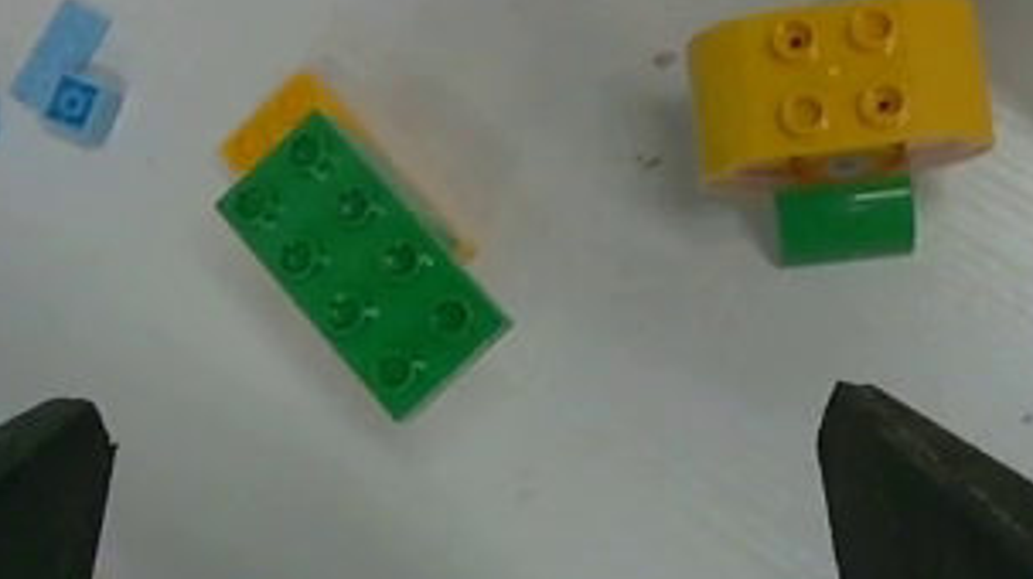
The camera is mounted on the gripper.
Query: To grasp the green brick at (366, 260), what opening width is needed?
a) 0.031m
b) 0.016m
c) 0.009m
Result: a
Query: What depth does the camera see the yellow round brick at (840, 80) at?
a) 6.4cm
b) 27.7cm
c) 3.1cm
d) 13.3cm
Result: b
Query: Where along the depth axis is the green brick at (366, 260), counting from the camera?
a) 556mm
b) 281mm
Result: b
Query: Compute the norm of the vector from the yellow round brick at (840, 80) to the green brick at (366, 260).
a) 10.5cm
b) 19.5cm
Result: a
